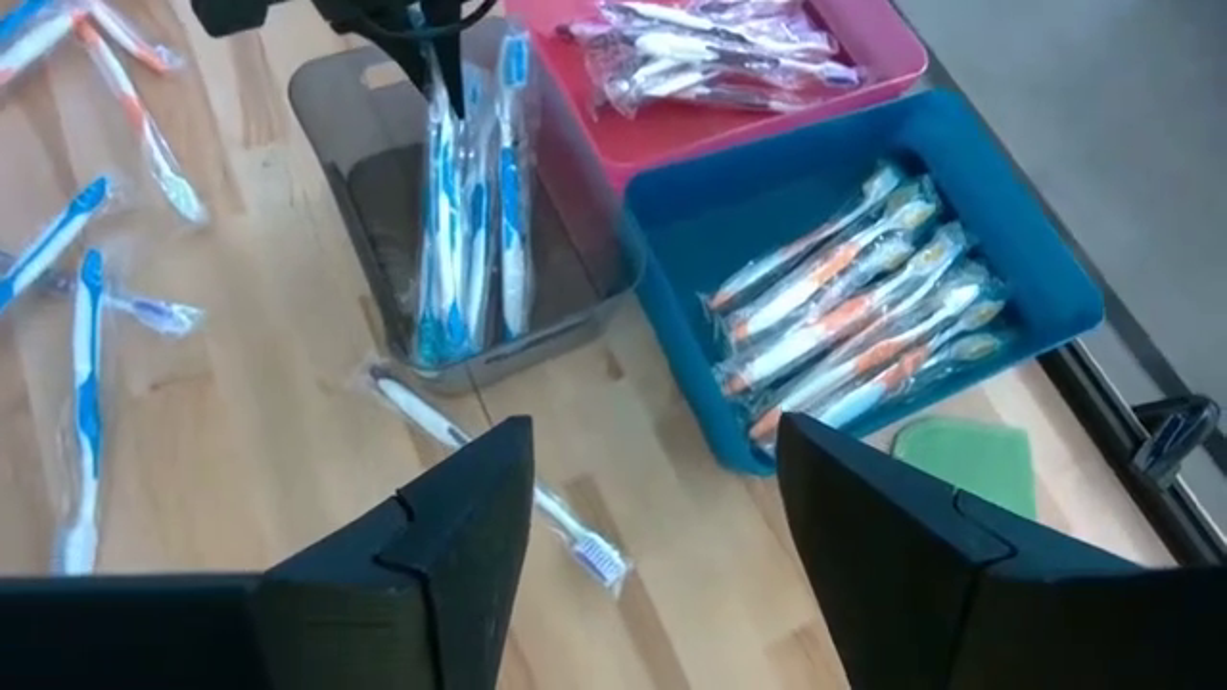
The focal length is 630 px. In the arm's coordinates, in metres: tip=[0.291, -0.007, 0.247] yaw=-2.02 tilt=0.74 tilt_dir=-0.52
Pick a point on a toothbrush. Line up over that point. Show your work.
Toothbrush: at (41, 255)
Going straight down, the gripper lands at: (597, 542)
Offset right in the picture ≈ -0.317 m
Offset up in the picture ≈ 0.147 m
Picture right, in the arm's axes = (cos(yaw), sin(yaw)) = (cos(-2.02), sin(-2.02)) = (-0.434, -0.901)
Picture up, in the arm's axes = (-sin(yaw), cos(yaw)) = (0.901, -0.434)
Move = offset right · picture right + offset up · picture up = -0.317 · (-0.434, -0.901) + 0.147 · (0.901, -0.434) = (0.270, 0.222) m
Target = tip + move = (0.291, -0.007) + (0.270, 0.222) = (0.561, 0.215) m
Length of the move = √(0.270² + 0.222²) = 0.350 m
Lined up before moving (within 0.02 m)? 0.350 ≥ 0.02, so no
